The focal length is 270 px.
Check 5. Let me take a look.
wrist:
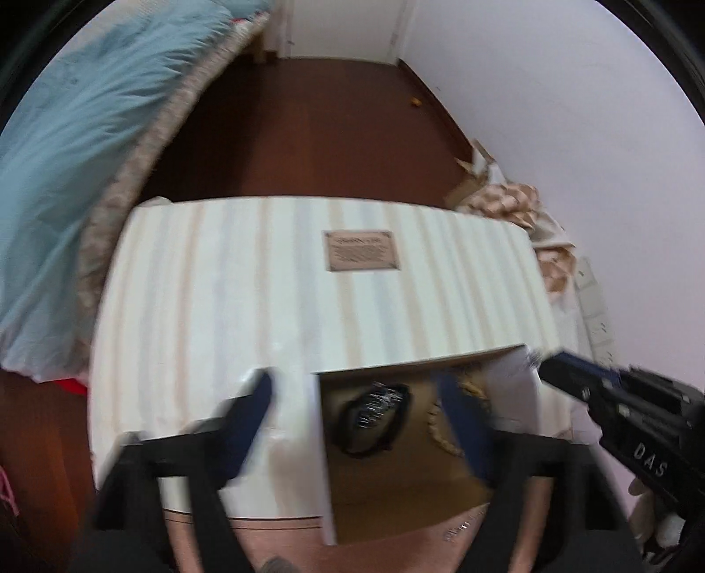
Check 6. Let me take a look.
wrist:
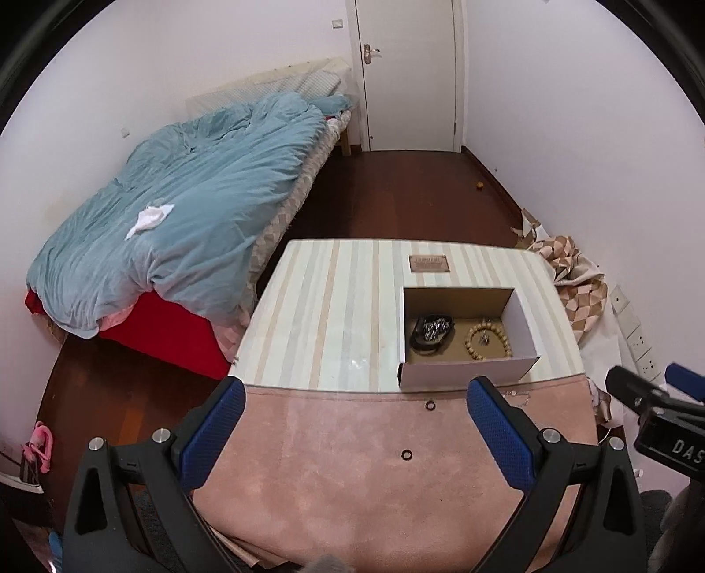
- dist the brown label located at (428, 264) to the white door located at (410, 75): 2150 mm.
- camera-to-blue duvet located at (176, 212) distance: 436 mm.
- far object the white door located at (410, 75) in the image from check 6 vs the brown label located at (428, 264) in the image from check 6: The white door.
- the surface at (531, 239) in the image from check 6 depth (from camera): 885 mm.
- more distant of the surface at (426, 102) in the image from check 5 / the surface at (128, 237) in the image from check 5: The surface at (426, 102) in the image from check 5.
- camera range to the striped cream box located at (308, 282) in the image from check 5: 257 mm.
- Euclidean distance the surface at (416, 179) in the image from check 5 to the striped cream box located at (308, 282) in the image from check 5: 935 mm.
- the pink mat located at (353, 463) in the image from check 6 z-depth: 284 mm.
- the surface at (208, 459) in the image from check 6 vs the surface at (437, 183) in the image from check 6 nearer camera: The surface at (208, 459) in the image from check 6.
